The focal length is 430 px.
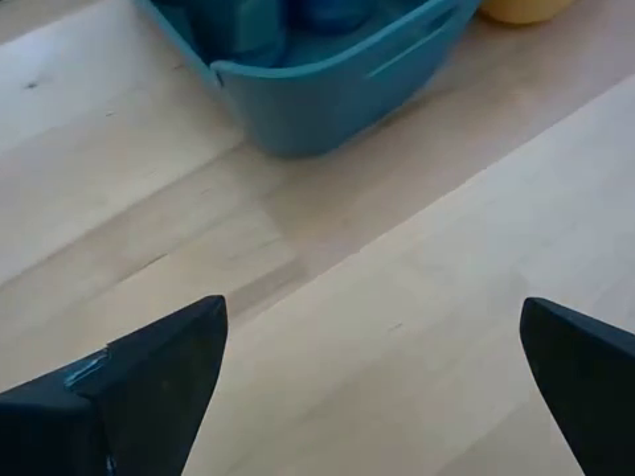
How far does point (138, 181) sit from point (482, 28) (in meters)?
0.215

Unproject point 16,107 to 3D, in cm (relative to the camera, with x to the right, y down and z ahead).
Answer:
(-16.3, -7.1, 23.2)

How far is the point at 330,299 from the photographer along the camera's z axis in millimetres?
200

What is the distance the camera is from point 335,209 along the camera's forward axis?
0.706ft

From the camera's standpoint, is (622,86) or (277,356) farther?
(622,86)

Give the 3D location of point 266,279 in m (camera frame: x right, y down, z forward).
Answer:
(-0.024, 0.020, 0.203)

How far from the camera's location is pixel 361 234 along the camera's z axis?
211mm

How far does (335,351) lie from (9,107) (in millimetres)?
216

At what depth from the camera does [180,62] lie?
242 millimetres

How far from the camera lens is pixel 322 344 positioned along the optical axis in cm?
19.4

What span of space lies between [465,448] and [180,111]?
216mm

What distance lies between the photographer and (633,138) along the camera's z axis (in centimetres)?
23.0

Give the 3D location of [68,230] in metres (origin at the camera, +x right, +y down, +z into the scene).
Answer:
(-0.122, -0.004, 0.210)

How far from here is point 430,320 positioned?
0.198 metres

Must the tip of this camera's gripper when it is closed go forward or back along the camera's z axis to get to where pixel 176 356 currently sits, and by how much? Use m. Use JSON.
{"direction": "back", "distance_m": 0.029}

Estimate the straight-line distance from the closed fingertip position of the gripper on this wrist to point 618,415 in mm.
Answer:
56

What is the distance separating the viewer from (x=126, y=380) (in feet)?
0.214

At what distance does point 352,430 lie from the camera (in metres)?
0.183

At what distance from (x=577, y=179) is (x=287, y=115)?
158 millimetres

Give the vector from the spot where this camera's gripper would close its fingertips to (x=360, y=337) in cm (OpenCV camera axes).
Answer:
(0.9, 2.5, 8.6)

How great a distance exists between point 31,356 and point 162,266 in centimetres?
6.9

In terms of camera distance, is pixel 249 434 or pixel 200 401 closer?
pixel 200 401

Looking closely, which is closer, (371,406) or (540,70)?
(371,406)

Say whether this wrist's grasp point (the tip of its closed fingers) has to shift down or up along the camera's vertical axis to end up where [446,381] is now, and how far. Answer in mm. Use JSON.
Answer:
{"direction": "down", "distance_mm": 44}

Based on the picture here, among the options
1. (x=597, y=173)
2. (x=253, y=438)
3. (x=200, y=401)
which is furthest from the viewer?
(x=597, y=173)

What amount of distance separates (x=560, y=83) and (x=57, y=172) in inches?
10.92

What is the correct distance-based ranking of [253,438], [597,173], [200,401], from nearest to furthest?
[200,401]
[253,438]
[597,173]
